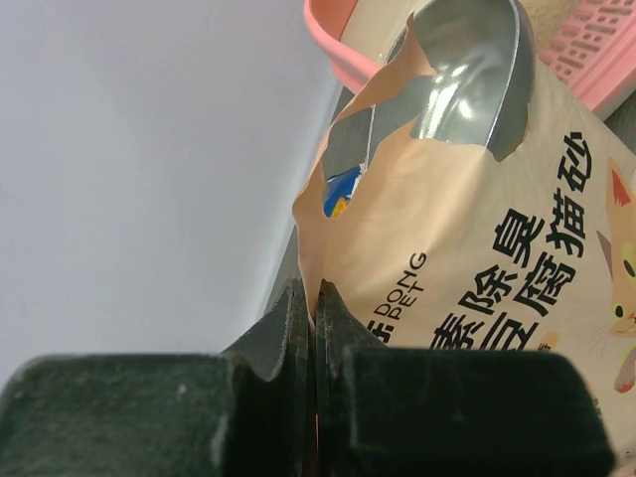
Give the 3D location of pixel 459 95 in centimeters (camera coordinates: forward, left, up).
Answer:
(18.4, -6.7, 6.9)

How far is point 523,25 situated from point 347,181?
33.5cm

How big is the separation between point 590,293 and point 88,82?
1.743 ft

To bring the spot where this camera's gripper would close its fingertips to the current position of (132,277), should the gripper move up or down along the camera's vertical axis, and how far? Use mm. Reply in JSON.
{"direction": "down", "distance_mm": 35}

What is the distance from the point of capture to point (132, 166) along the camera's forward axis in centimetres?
51.2

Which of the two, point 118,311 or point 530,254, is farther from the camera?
point 118,311

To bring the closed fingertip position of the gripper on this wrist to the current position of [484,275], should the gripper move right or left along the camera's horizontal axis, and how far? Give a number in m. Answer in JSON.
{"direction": "right", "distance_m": 0.077}

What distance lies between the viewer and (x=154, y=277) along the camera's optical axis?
0.573 m

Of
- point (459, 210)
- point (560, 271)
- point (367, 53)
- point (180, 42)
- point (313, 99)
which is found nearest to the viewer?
point (459, 210)

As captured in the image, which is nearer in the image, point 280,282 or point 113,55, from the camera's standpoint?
point 113,55

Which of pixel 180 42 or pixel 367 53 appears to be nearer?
pixel 180 42

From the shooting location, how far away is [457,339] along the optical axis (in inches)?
6.86

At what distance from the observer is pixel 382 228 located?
6.51 inches

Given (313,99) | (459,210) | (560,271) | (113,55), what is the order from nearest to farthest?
(459,210)
(560,271)
(113,55)
(313,99)

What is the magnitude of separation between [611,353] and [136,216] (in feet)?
1.738

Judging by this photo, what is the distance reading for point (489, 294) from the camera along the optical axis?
0.177 metres

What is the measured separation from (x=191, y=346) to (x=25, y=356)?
8.80 inches

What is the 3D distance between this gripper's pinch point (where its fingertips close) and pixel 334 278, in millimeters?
10

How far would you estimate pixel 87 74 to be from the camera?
17.86 inches

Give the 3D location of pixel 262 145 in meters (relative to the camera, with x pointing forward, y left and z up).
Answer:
(0.615, 0.088, 0.150)

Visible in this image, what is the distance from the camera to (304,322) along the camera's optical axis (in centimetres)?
10.2

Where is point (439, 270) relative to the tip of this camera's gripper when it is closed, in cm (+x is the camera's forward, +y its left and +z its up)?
(1.4, -5.4, 0.6)

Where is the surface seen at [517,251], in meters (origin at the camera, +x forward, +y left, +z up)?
(0.179, -0.091, -0.005)

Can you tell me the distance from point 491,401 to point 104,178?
0.554m

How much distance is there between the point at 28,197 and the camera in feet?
1.489

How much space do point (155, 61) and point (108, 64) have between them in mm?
55

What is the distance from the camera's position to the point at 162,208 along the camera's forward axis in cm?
55.0
